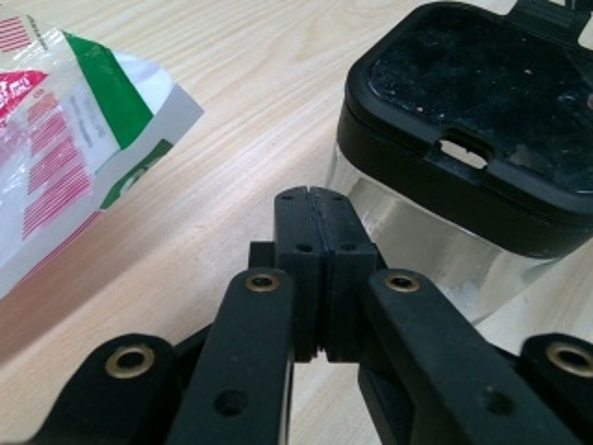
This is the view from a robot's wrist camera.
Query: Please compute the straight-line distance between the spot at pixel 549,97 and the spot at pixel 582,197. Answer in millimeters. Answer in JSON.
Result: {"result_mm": 33}
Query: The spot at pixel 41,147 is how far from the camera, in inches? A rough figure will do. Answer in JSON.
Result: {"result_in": 4}
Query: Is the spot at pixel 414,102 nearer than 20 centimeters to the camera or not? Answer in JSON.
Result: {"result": true}
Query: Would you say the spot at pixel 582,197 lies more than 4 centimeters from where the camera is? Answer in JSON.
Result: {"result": true}
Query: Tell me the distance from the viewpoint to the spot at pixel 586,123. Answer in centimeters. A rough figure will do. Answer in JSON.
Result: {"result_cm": 10}
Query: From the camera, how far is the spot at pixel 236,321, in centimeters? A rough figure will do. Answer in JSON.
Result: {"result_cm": 6}
